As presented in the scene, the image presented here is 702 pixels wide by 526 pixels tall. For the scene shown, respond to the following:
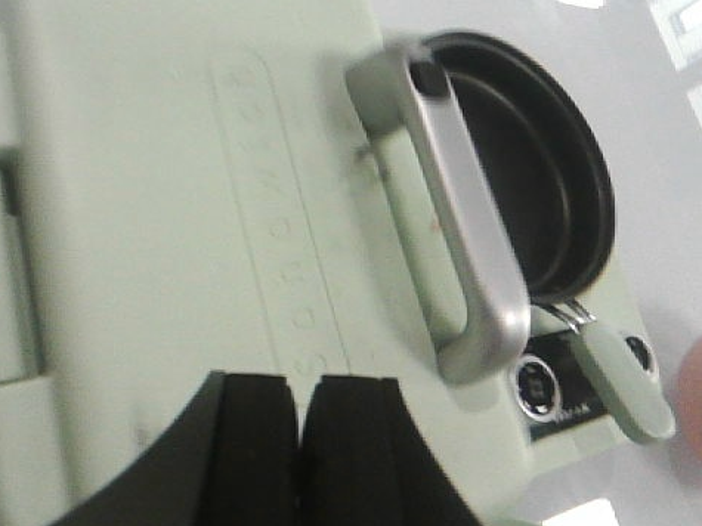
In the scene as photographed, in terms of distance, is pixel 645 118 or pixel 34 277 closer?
pixel 34 277

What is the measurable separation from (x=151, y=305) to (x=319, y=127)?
101mm

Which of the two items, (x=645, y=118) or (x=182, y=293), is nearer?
(x=182, y=293)

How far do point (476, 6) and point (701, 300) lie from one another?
0.299 meters

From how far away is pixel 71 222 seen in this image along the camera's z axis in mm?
232

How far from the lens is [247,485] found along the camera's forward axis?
0.282 ft

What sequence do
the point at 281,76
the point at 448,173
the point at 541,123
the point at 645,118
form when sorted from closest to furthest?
the point at 448,173
the point at 281,76
the point at 541,123
the point at 645,118

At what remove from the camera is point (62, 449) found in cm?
21.7

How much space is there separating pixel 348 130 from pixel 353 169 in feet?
0.057

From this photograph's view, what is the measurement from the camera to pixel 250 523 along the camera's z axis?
0.260 ft

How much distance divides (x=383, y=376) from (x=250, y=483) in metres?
0.178

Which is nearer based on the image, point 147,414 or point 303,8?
point 147,414

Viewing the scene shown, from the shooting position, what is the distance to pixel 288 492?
86 millimetres

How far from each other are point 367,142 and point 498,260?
0.249 ft

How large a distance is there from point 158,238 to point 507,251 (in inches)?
4.81

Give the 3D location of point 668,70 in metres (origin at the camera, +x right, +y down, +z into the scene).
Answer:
(0.307, -0.187, 0.731)

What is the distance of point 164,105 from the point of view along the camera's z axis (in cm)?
25.9

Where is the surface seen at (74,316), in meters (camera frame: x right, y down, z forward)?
(-0.087, 0.017, 0.224)

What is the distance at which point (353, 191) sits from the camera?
0.285m

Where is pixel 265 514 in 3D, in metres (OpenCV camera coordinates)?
(-0.010, 0.028, 0.081)

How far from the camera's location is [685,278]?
61.2 centimetres

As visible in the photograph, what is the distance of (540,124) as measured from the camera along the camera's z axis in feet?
1.512

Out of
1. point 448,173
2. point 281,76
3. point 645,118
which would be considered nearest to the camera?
point 448,173
